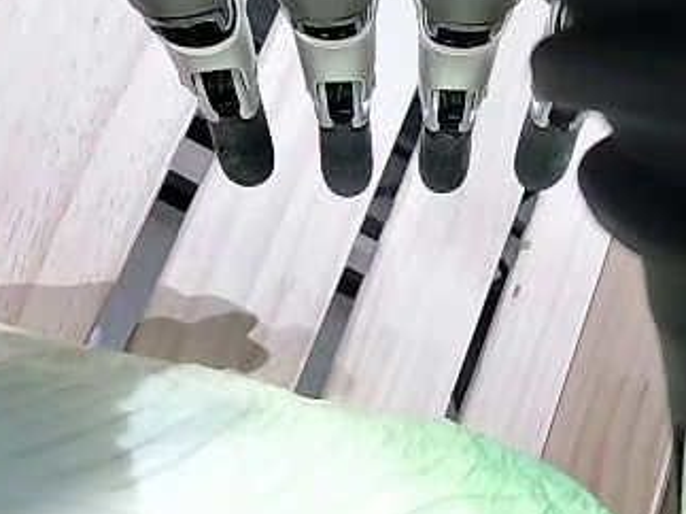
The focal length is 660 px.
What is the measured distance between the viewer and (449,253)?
0.277 metres

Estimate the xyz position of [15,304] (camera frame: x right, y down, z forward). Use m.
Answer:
(-0.093, 0.015, 0.200)

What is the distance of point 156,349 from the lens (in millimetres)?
218

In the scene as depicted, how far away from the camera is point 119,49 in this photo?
215mm

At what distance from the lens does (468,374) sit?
28.3 cm

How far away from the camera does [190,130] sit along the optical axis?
0.739ft

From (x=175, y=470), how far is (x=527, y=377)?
0.676ft

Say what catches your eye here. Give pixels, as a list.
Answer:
- wooden slats (62, 139)

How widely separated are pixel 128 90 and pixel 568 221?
199 millimetres

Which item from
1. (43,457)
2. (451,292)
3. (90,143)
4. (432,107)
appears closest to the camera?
(43,457)

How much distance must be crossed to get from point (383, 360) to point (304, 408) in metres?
0.099

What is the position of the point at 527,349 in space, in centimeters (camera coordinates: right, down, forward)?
(8.6, 4.3, 29.9)

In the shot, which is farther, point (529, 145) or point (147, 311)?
point (147, 311)

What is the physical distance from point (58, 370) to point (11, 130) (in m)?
0.098

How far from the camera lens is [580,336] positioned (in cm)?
31.6

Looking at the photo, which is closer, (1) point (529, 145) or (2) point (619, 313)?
(1) point (529, 145)

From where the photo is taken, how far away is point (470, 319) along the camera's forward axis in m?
0.282

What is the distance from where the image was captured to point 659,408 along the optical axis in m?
0.270
